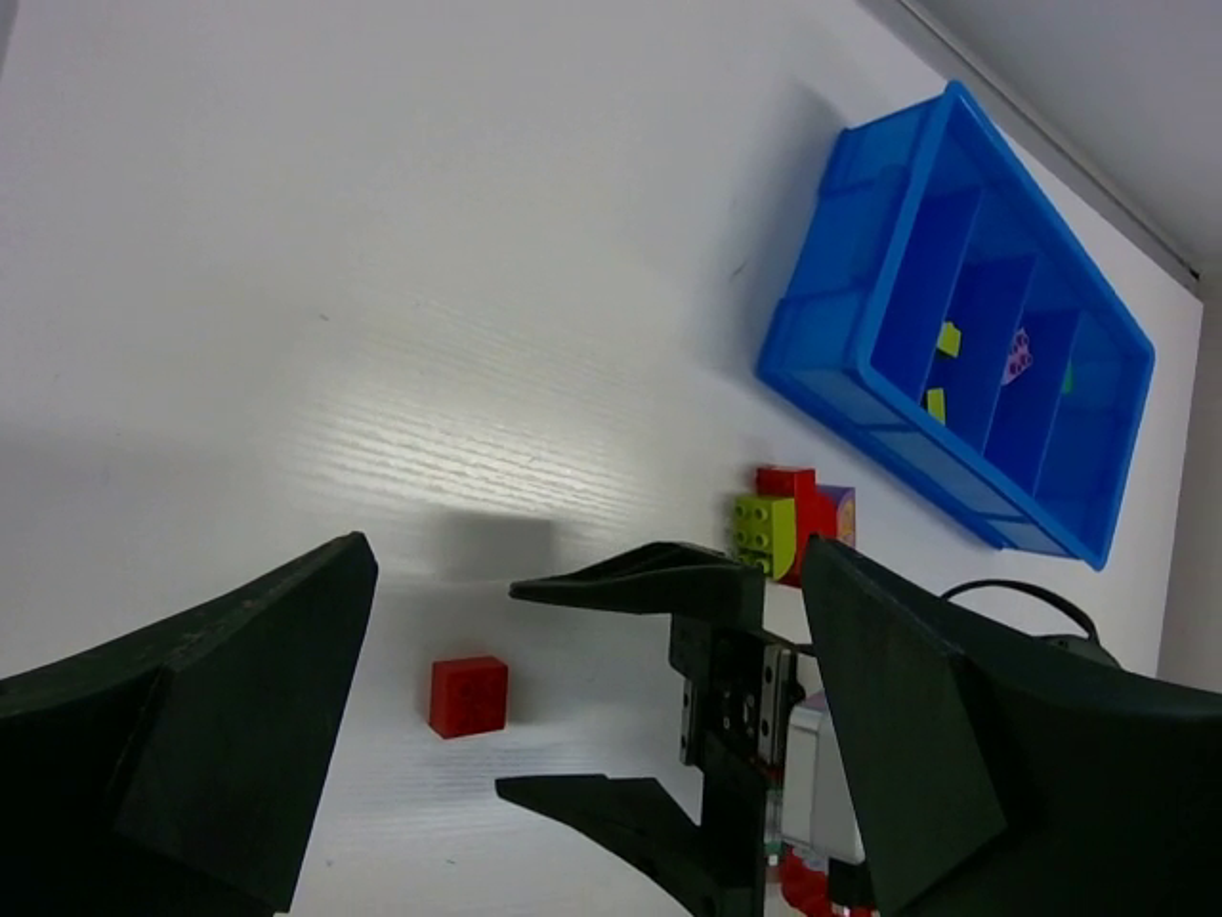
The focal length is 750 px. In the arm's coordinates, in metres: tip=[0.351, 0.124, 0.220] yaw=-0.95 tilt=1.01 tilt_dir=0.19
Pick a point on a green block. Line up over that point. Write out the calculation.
Green block: pixel (783, 518)
Going straight down, the gripper lands at: (335, 507)
Error right in the picture ~ 0.251 m
Error up in the picture ~ -0.017 m
Picture right, in the arm's axes = (cos(yaw), sin(yaw)) = (cos(-0.95), sin(-0.95)) = (0.582, -0.813)
Picture up, in the arm's axes = (-sin(yaw), cos(yaw)) = (0.813, 0.582)
Move = error right * picture right + error up * picture up = 0.251 * (0.582, -0.813) + (-0.017) * (0.813, 0.582) = (0.132, -0.214) m
New position = tip + move = (0.351, 0.124) + (0.132, -0.214) = (0.483, -0.090) m
Distance to move = sqrt(0.132**2 + (-0.214)**2) = 0.251 m
Already lined up (within 0.02 m)? 0.251 >= 0.02, so no
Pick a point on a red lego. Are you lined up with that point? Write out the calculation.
Red lego: pixel (468, 694)
Going straight down, the gripper lands at: (335, 507)
Error right in the picture ~ 0.056 m
Error up in the picture ~ -0.089 m
Picture right, in the arm's axes = (cos(yaw), sin(yaw)) = (cos(-0.95), sin(-0.95)) = (0.582, -0.813)
Picture up, in the arm's axes = (-sin(yaw), cos(yaw)) = (0.813, 0.582)
Move = error right * picture right + error up * picture up = 0.056 * (0.582, -0.813) + (-0.089) * (0.813, 0.582) = (-0.040, -0.097) m
New position = tip + move = (0.351, 0.124) + (-0.040, -0.097) = (0.311, 0.027) m
Distance to move = sqrt((-0.040)**2 + (-0.097)**2) = 0.105 m
Lined up (within 0.02 m)? 0.105 >= 0.02, so no
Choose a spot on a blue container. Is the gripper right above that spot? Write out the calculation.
Blue container: pixel (821, 352)
Going straight down, the gripper lands at: (335, 507)
Error right in the picture ~ 0.253 m
Error up in the picture ~ 0.079 m
Picture right, in the arm's axes = (cos(yaw), sin(yaw)) = (cos(-0.95), sin(-0.95)) = (0.582, -0.813)
Picture up, in the arm's axes = (-sin(yaw), cos(yaw)) = (0.813, 0.582)
Move = error right * picture right + error up * picture up = 0.253 * (0.582, -0.813) + 0.079 * (0.813, 0.582) = (0.211, -0.160) m
New position = tip + move = (0.351, 0.124) + (0.211, -0.160) = (0.562, -0.036) m
Distance to move = sqrt(0.211**2 + (-0.160)**2) = 0.265 m
Lined up (within 0.02 m)? 0.265 >= 0.02, so no
